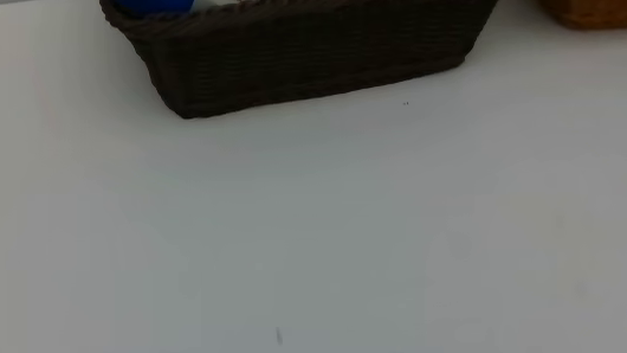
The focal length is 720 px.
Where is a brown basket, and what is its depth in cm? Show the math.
Pixel: (379, 31)
Endpoints: (138, 51), (491, 10)
Size in pixels = sqrt((491 - 138)^2 + (51 - 10)^2) = 355 px
Real size: about 24.7 cm
Depth = focal length * real size / size in pixels = 720 * 24.7 / 355 = 50.1 cm
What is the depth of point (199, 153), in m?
0.511
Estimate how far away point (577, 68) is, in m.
0.555
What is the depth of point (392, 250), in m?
0.460
